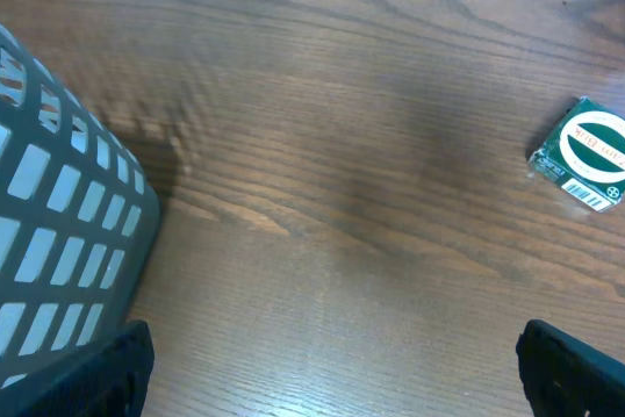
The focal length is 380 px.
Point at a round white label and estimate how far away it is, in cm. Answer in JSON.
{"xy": [597, 116], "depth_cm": 27.9}
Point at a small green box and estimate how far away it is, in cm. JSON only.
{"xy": [597, 150], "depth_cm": 27.3}
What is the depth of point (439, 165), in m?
0.308
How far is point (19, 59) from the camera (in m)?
0.164
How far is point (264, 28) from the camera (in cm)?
36.4
